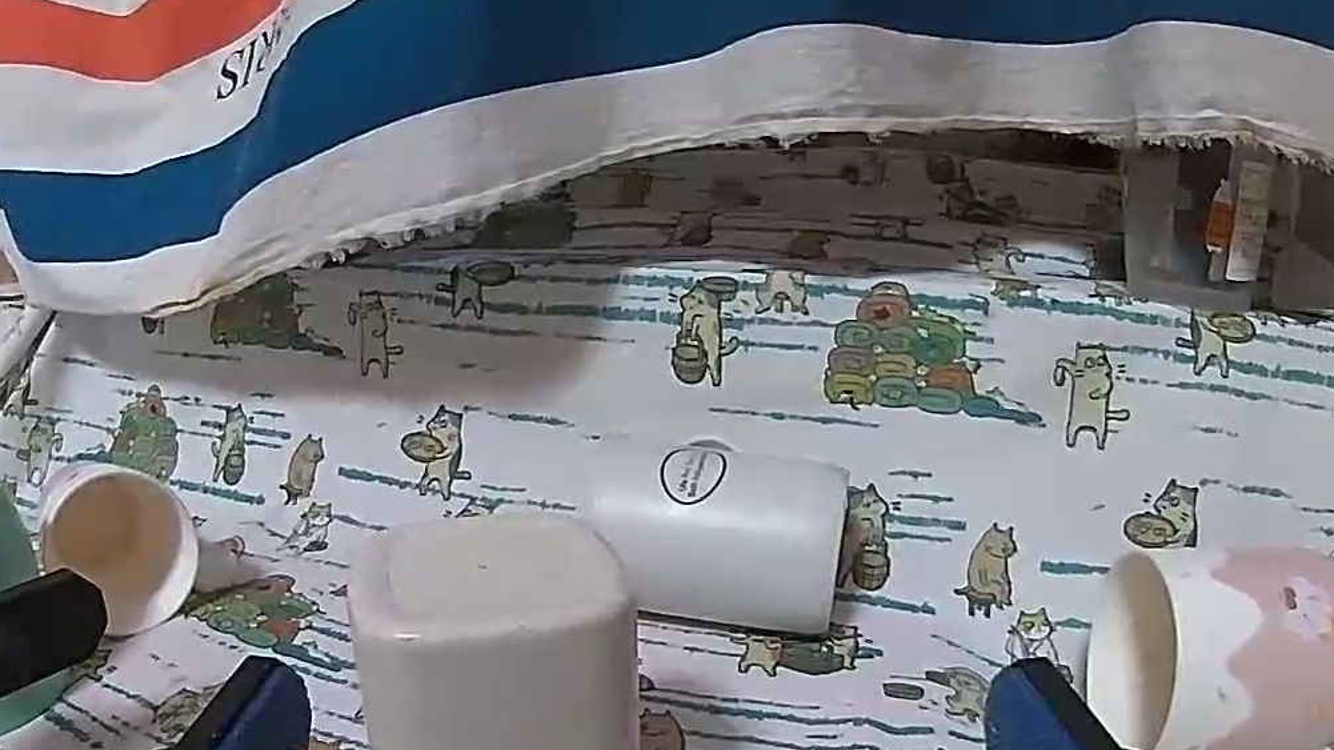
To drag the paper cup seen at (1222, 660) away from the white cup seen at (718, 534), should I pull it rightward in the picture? Yes
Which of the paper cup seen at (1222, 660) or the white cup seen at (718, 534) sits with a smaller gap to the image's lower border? The paper cup
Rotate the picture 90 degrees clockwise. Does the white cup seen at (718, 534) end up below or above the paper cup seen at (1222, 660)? Above
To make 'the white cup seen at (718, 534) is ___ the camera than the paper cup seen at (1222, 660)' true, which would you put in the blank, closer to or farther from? Farther from
